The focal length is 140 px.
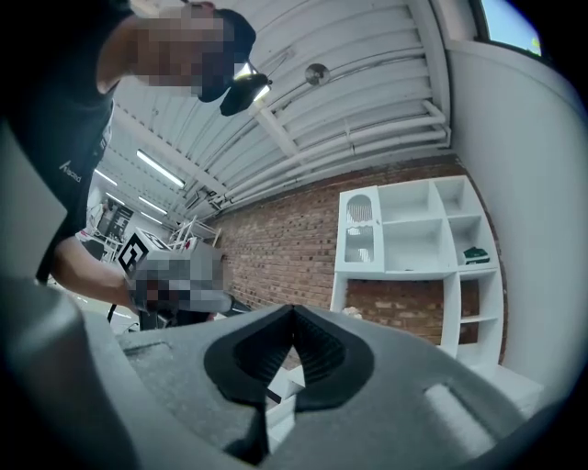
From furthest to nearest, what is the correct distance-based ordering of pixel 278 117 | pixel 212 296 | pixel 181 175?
pixel 181 175 > pixel 278 117 > pixel 212 296

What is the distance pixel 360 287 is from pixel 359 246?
39.8 centimetres

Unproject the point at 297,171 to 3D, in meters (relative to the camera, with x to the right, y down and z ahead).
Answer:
(0.033, -0.837, 1.794)

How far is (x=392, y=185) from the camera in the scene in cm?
90.6

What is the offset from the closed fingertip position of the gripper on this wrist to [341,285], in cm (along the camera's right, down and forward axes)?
(34.9, 33.3, 85.1)

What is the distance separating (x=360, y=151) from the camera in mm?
1312

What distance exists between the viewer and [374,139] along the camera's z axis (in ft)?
4.061

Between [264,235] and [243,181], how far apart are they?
4.957 ft

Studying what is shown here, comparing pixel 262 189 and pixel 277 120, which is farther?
pixel 262 189

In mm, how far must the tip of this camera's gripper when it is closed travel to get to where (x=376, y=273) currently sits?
823

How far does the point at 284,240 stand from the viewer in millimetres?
1741

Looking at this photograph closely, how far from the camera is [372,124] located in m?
1.327

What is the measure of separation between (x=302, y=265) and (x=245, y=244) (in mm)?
1166

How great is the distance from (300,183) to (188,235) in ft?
7.835

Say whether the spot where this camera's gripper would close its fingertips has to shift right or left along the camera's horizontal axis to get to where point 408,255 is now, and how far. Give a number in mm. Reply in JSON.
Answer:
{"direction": "right", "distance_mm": 841}

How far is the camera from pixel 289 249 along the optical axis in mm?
1633

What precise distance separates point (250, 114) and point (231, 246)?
2117 mm

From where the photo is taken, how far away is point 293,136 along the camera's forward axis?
172.1cm

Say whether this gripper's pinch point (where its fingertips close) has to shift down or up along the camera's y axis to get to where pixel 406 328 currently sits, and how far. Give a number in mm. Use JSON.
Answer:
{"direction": "down", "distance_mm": 610}

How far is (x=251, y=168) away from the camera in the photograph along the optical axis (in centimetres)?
242.7

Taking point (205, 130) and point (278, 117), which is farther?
point (205, 130)

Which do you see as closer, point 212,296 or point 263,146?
point 212,296

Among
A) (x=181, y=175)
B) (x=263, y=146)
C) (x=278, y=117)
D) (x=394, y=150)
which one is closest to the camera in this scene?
(x=394, y=150)

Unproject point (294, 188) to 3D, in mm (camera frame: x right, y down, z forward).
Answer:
(-5, -698, 2137)

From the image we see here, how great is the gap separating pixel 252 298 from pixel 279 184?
5.566 ft

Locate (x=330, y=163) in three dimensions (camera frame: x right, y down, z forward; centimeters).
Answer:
(45.9, -89.0, 165.7)

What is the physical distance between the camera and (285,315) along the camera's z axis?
3.78 inches
